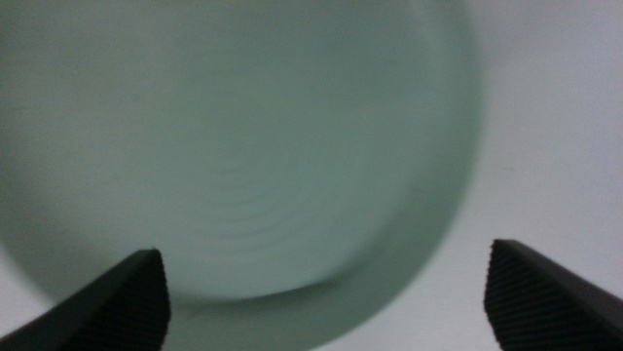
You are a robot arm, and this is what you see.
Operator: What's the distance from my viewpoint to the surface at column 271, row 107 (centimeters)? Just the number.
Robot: 17.4
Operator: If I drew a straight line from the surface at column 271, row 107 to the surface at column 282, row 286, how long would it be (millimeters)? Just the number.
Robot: 78
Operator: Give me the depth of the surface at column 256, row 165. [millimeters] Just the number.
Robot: 180
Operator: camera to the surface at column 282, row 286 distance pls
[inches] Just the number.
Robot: 7.6
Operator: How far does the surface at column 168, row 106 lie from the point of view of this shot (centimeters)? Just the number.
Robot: 17.4
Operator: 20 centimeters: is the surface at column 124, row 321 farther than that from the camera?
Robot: nope
